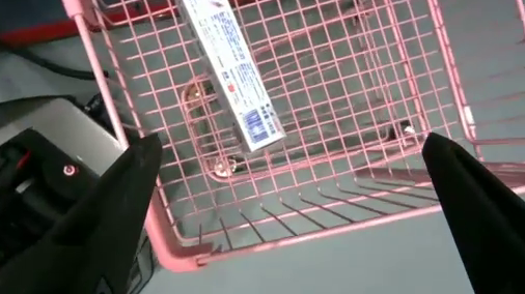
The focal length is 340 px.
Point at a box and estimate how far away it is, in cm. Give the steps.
Location: (226, 59)
Endpoints: (209, 67), (249, 50)
Apparent size = √((249 - 209)² + (67 - 50)²) = 43 px
Physical size ≈ 4.7 cm
Distance from the camera = focal length × physical size / apparent size = 340 × 4.7 / 43 = 37.2 cm
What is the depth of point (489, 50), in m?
1.070
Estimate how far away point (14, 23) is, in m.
0.879
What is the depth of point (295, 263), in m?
1.039
